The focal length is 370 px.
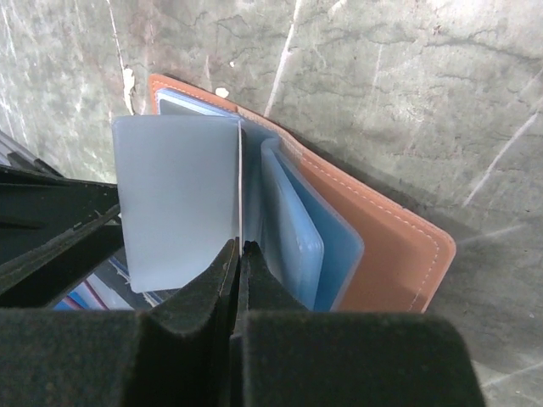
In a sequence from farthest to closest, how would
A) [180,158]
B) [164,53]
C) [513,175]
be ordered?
1. [164,53]
2. [180,158]
3. [513,175]

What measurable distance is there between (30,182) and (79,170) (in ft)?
0.676

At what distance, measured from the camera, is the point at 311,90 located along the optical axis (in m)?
0.130

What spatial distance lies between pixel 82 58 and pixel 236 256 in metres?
0.196

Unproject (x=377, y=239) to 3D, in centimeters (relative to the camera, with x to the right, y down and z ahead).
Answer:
(3.9, 1.3, 13.5)

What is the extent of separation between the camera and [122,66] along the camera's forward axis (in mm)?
208

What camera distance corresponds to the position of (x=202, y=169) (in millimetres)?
160

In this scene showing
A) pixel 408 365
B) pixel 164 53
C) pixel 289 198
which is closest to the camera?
pixel 408 365

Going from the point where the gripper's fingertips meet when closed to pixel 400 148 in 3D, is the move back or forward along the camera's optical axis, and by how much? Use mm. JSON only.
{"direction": "back", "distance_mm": 31}

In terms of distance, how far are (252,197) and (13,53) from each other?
306 millimetres

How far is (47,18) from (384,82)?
0.251m

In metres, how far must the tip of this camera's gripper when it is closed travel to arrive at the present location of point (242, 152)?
0.042

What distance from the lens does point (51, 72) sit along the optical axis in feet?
0.931

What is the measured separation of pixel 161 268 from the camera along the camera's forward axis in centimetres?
17.7

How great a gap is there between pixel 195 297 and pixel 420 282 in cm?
8.2

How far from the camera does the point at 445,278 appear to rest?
0.127 m

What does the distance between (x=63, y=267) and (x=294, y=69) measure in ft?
0.473

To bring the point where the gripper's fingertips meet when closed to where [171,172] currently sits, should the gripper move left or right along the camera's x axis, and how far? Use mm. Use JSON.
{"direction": "left", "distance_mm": 32}

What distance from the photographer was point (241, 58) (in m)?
0.145

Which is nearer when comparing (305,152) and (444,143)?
(444,143)

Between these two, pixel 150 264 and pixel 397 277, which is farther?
pixel 150 264

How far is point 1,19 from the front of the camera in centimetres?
30.7

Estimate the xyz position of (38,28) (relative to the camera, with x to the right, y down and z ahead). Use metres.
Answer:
(-0.174, -0.131, 0.264)

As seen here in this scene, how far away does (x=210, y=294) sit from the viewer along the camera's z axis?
8.8 cm

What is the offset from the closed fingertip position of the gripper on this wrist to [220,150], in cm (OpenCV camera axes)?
(-1.1, -4.1, 1.0)

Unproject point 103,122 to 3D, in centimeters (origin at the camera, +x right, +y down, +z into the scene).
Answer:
(-12.0, -5.8, 25.6)
